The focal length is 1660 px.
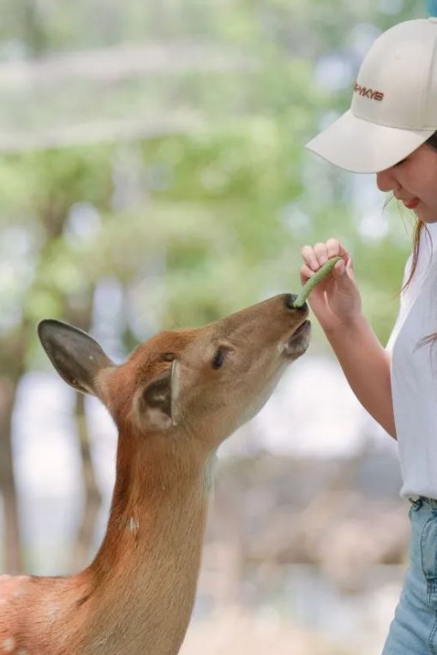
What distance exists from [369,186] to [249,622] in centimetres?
460

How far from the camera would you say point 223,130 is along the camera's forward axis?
632 inches

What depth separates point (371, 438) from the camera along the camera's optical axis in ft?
60.6

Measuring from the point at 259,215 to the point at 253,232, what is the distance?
0.20 meters

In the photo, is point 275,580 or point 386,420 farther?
point 275,580

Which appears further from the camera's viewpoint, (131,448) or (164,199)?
(164,199)

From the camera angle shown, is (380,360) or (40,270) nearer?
(380,360)

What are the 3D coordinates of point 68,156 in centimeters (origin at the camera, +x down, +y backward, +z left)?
(-174, -1698, 152)

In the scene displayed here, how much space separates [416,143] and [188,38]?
20.7ft

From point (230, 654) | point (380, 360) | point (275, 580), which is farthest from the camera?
point (275, 580)

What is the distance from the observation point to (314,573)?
1687 centimetres

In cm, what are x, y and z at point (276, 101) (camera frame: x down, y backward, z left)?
(-152, -1129, -39)

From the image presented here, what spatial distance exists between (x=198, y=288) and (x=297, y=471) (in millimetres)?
2360

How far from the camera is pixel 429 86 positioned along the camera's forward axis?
298cm

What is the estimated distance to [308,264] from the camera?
3.32 metres

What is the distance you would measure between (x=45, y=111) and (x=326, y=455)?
10244mm

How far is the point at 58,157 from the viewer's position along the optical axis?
55.7 ft

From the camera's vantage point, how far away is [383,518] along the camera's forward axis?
16961mm

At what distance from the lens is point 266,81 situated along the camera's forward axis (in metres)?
10.2

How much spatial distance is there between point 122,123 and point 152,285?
882 centimetres

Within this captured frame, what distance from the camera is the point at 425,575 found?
9.76 ft

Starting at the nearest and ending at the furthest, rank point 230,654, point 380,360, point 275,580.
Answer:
point 380,360 < point 230,654 < point 275,580

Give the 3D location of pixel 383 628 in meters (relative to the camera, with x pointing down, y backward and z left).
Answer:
(2.59, -14.17, -1.42)
